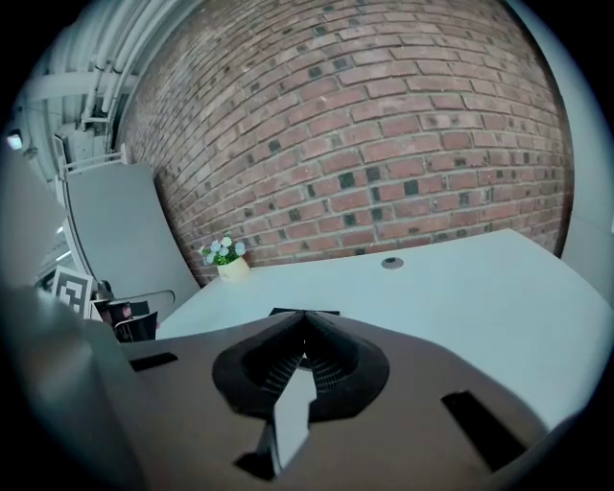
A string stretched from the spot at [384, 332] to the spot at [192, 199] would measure 856 mm.
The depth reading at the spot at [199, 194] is 571 mm.
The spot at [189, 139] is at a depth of 463 mm.
